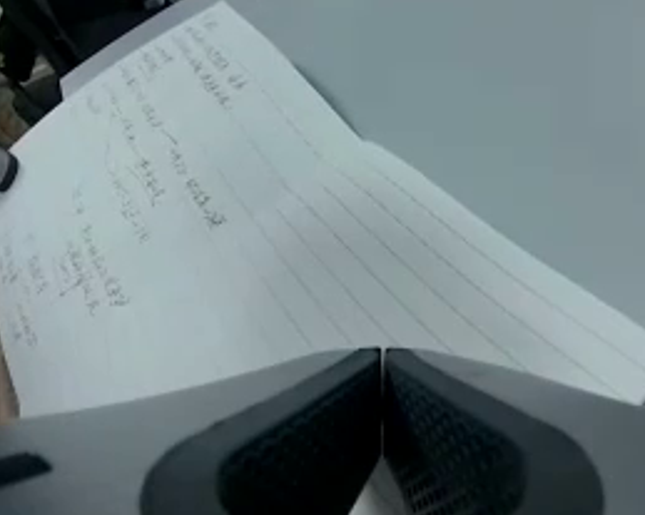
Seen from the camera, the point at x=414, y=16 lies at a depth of 9 in.
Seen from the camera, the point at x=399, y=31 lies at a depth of 9 in.
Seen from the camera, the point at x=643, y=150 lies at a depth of 5 in.
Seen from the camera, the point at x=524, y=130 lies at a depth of 6 in.
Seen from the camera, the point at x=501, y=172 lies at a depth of 6 in.
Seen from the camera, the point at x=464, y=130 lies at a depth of 6 in.
